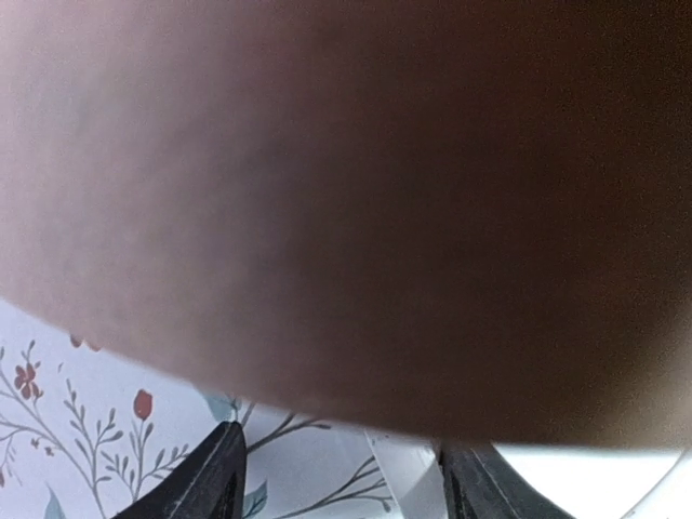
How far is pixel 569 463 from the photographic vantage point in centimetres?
11.2

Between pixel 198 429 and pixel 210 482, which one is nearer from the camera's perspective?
pixel 210 482

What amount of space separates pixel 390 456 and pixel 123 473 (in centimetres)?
8.5

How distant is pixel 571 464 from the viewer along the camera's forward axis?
11.2 cm

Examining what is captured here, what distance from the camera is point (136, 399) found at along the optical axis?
9.3 cm

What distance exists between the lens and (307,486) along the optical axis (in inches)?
3.80

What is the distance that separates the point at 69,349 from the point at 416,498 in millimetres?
117

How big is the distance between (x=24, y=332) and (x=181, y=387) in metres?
0.06

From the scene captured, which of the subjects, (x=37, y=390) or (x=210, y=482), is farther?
(x=37, y=390)

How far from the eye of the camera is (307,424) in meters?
0.10

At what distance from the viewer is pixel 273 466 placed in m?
0.10

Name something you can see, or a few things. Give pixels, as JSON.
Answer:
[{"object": "board", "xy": [378, 216]}]

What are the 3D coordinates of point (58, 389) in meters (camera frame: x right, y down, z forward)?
(-0.091, 0.043, 0.089)

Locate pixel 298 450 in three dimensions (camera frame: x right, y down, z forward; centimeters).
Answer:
(-1.3, 5.7, 9.7)

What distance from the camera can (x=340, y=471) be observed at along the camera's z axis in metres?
0.10

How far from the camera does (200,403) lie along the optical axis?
0.10m

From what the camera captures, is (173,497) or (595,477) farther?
(595,477)
